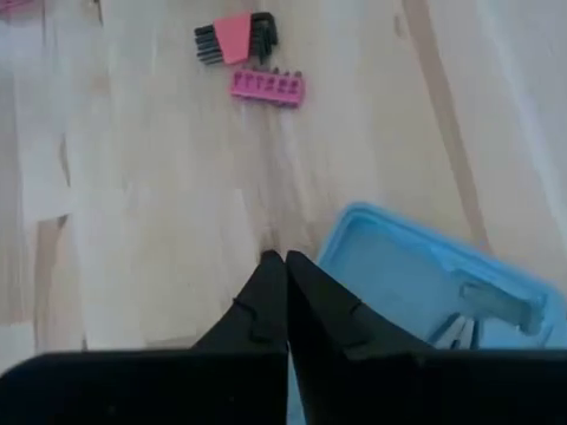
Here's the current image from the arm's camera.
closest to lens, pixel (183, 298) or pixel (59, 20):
pixel (183, 298)
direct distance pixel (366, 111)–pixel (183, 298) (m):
0.17
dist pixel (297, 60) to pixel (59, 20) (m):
0.21
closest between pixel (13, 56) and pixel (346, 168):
pixel (346, 168)
